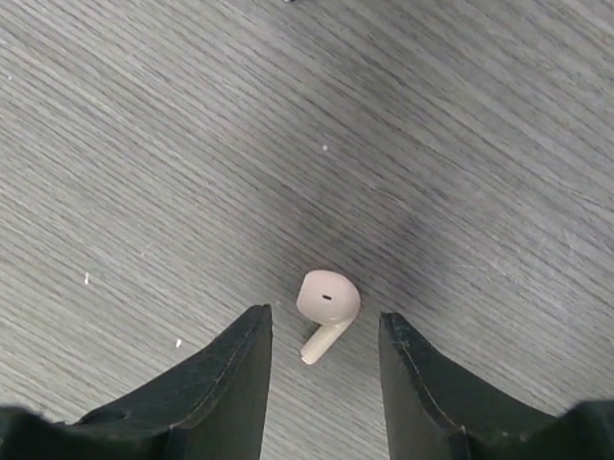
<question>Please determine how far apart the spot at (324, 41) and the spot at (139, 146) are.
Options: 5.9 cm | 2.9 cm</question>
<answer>5.9 cm</answer>
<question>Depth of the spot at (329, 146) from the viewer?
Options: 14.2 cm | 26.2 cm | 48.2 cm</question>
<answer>14.2 cm</answer>
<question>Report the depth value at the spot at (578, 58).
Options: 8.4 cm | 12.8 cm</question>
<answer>12.8 cm</answer>
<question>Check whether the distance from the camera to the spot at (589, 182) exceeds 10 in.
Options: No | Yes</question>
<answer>No</answer>
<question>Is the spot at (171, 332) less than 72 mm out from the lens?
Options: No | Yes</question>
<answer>No</answer>
